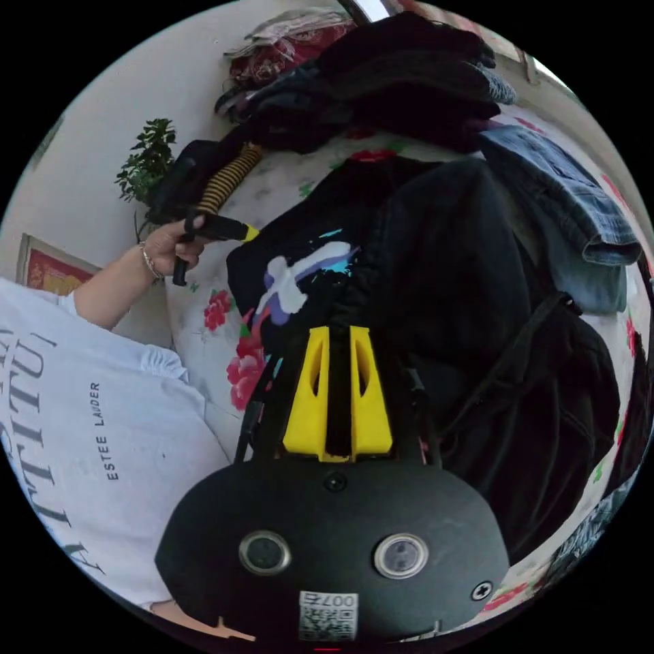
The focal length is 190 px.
[request] For the surface at (295, 195) and the surface at (236, 391), how much farther from the camera is the first? I need it in centimeters. Format: JSON
[reply] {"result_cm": 7.1}
[request] For the surface at (233, 197) and the surface at (197, 325), how much farther from the camera is the first? I need it in centimeters. Format: JSON
[reply] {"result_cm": 9.5}
[request] Depth of the surface at (309, 175) from the viewer? I need it in centimeters. Format: JSON
[reply] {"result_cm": 36.8}
[request] How far is the surface at (279, 172) from where the picture was taken? I need it in centimeters. Format: JSON
[reply] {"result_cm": 41.9}
[request] camera to the surface at (190, 200) distance pls
I need it in centimeters. Format: JSON
[reply] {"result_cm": 40.0}
